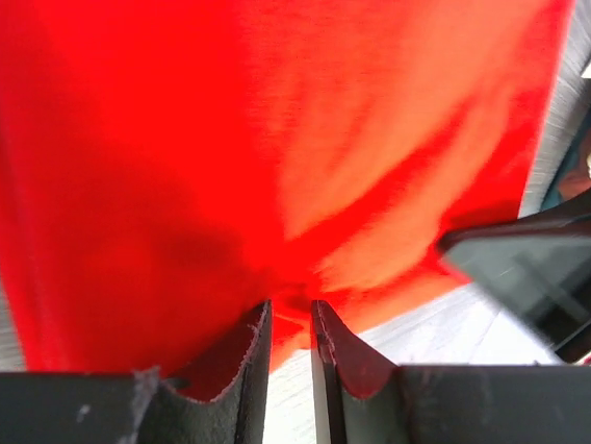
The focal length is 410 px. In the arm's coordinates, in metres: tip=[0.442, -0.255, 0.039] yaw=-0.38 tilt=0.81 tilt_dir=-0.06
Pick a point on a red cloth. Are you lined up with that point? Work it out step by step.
Red cloth: pixel (281, 156)
Spot straight below the gripper: (277, 291)
Error right in the image: about 0.005 m
Error up in the image: about 0.053 m
Image right, in the arm's axes = (cos(yaw), sin(yaw)) = (cos(-0.38), sin(-0.38)) = (0.929, -0.371)
Image up, in the arm's axes = (-sin(yaw), cos(yaw)) = (0.371, 0.929)
Move = error right * image right + error up * image up = 0.005 * (0.929, -0.371) + 0.053 * (0.371, 0.929) = (0.024, 0.047) m
New position = tip + move = (0.442, -0.255) + (0.024, 0.047) = (0.466, -0.208) m
Length of the move = sqrt(0.024^2 + 0.047^2) = 0.053 m
Lined up (within 0.02 m)? 0.053 >= 0.02, so no
